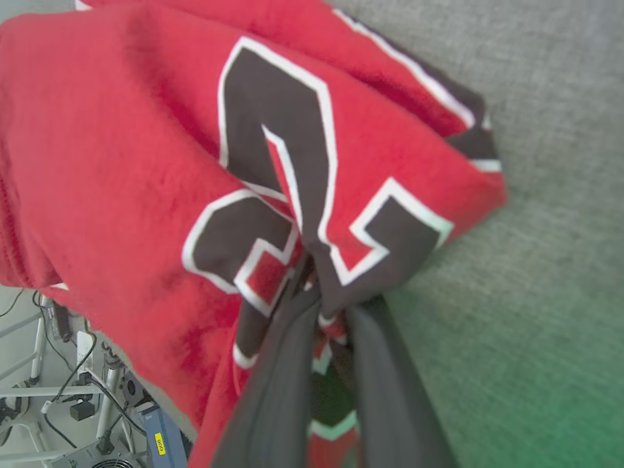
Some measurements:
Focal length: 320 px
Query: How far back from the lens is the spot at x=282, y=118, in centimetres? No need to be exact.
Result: Approximately 8 centimetres.
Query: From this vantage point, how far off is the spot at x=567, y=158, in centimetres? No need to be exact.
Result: Depth: 7 centimetres.
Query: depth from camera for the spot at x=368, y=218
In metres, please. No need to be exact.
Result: It's 0.07 metres away.
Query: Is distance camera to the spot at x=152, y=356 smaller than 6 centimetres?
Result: no
